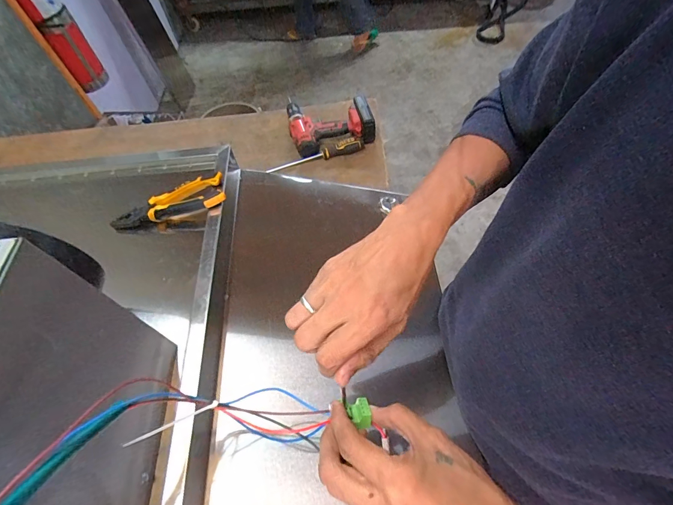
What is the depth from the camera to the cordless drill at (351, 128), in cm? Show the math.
Edges: (288, 126), (375, 126)
Actual span parallel to the image plane ≈ 22.4 cm
Span in the image = 375 - 288 = 87 px
Focal length ≈ 360 px
Distance from the camera = focal length · actual span / span in the image = 360 · 22.4 / 87 = 92.7 cm
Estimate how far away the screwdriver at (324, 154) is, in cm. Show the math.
Edges: (266, 171), (363, 142)
Actual span parallel to the image plane ≈ 25.2 cm
Span in the image = √((363 - 266)² + (171 - 142)²) = 101 px
Distance from the camera = focal length · actual span / span in the image = 360 · 25.2 / 101 = 89.8 cm
